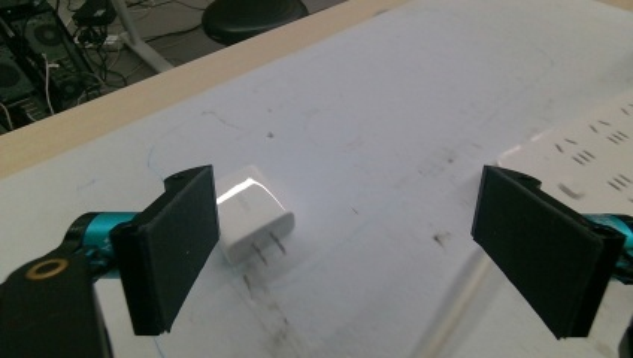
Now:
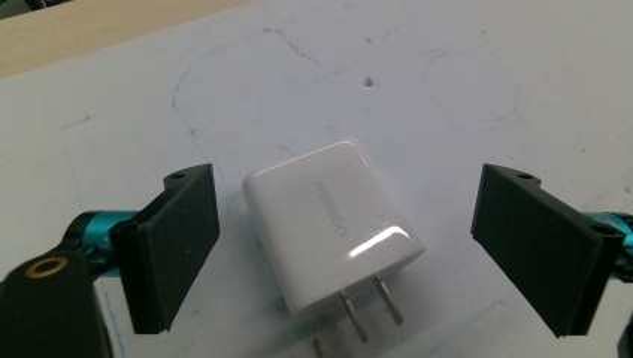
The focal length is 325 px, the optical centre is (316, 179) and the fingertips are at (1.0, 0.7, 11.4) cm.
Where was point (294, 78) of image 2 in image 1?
[224, 139]
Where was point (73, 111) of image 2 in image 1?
[83, 178]
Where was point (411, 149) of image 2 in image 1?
[296, 169]
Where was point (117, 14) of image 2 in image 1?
[101, 115]
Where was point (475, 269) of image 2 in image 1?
[332, 226]
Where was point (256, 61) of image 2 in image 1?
[199, 133]
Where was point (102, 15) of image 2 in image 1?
[89, 117]
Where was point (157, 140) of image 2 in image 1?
[141, 188]
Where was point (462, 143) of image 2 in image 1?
[327, 161]
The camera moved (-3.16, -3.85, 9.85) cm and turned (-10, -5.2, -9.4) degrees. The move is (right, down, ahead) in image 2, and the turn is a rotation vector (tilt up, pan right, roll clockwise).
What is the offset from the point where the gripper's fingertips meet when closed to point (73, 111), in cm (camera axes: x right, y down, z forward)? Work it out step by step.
Match in image 1: (83, 178)
Lens distortion: small
Without the rotation = (83, 178) rotated by (10, 5.2, 9.4) degrees = (128, 88)
Parallax in x = 128 − 73 = 55 px
Pixels from centre = 128 − 316 = -188 px
Depth = (focal length × move right − pixels from centre × move ahead) ÷ parallax = (325 × (-3.16) − (-188) × 9.85) ÷ 55 = (-1027 − (-1851.8)) ÷ 55 = 824.8 ÷ 55 = 15.0 cm
Right of the camera ≈ -11.4 cm
Down from the camera ≈ -3.2 cm
Offset = (right, down, depth) − fingertips = (-11.4, -3.2, 15.0) − (1.0, 0.7, 11.4) = (-12.4, -3.9, 3.6) cm
Between the fingers? no
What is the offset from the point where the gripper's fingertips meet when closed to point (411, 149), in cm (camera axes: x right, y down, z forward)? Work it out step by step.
Match in image 1: (296, 169)
Lens distortion: small
Without the rotation = (296, 169) rotated by (10, 5.2, 9.4) degrees = (332, 111)
Parallax in x = 332 − 411 = -79 px
Pixels from centre = 332 − 316 = 16 px
Depth = (focal length × move right − pixels from centre × move ahead) ÷ parallax = (325 × (-3.16) − 16 × 9.85) ÷ (-79) = (-1027 − 157.6) ÷ (-79) = -1184.6 ÷ (-79) = 15.0 cm
Right of the camera = (x − centre x) × depth ÷ focal length = (411 − 316) × 15.0 ÷ 325 = 4.4 cm
Down from the camera = (y − centre y) × depth ÷ focal length = (149 − 179) × 15.0 ÷ 325 = -1.4 cm
Offset = (right, down, depth) − fingertips = (4.4, -1.4, 15.0) − (1.0, 0.7, 11.4) = (3.4, -2.1, 3.6) cm
Between the fingers? no
